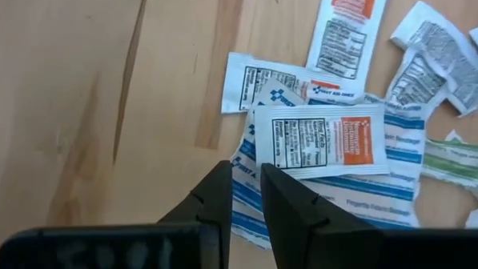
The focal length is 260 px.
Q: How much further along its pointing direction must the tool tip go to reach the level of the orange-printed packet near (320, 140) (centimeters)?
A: Estimated 1.3 cm.
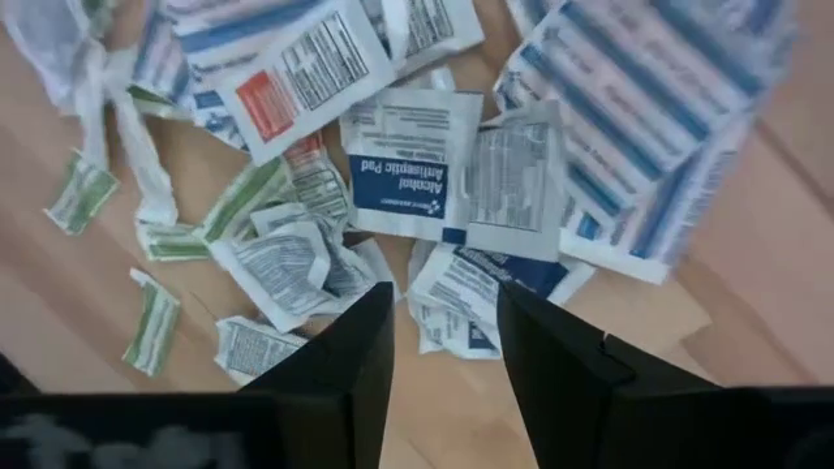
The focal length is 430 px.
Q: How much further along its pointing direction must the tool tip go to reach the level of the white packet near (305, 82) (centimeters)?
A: Estimated 6.0 cm.
